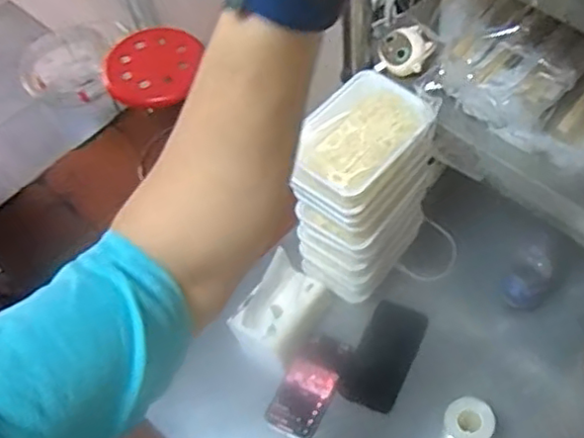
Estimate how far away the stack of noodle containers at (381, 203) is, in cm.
82.0
